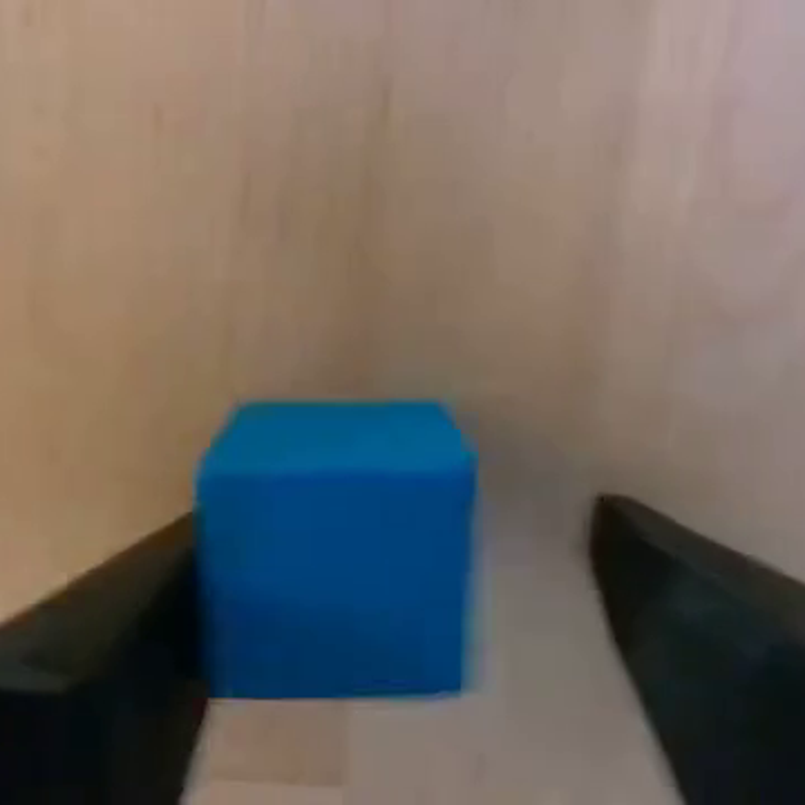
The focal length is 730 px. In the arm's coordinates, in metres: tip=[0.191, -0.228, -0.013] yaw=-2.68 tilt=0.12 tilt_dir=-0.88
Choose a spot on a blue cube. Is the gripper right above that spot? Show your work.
Blue cube: pixel (336, 544)
Where the gripper would land: (425, 535)
Error right in the picture ≈ -0.011 m
Error up in the picture ≈ 0.012 m
Picture right, in the arm's axes = (cos(yaw), sin(yaw)) = (cos(-2.68), sin(-2.68)) = (-0.895, -0.445)
Picture up, in the arm's axes = (-sin(yaw), cos(yaw)) = (0.445, -0.895)
Move = error right × picture right + error up × picture up = -0.011 × (-0.895, -0.445) + 0.012 × (0.445, -0.895) = (0.015, -0.006) m
Goal = tip + move = (0.191, -0.228) + (0.015, -0.006) = (0.206, -0.234) m
Distance to move = √(0.015² + (-0.006)²) = 0.016 m
Lined up (within 0.02 m)? 0.016 < 0.02, so yes
